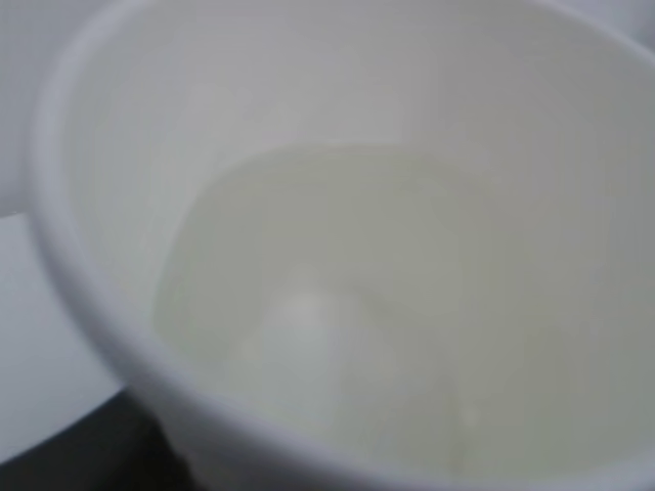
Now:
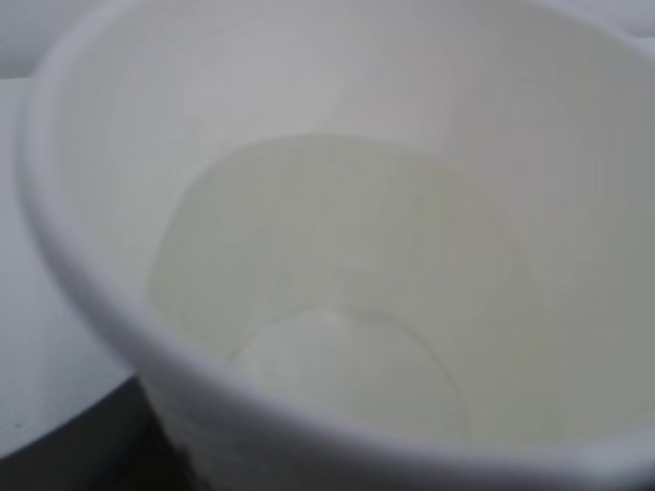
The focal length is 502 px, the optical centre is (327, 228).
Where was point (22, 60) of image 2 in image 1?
out of view
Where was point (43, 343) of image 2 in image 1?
out of view
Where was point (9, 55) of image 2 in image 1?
out of view
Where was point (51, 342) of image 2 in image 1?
out of view
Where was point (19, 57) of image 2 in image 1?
out of view
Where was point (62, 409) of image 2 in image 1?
out of view
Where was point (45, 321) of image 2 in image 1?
out of view
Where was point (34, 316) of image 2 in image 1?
out of view
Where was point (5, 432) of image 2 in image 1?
out of view
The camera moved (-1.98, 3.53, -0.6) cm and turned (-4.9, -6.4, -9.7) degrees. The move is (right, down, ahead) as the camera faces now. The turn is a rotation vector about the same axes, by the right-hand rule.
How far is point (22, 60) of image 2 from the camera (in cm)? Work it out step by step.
Match in image 1: out of view, so can't triangulate
Depth ≈ 28.4 cm
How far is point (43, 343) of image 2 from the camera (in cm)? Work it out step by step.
Match in image 1: out of view, so can't triangulate
Depth ≈ 16.1 cm
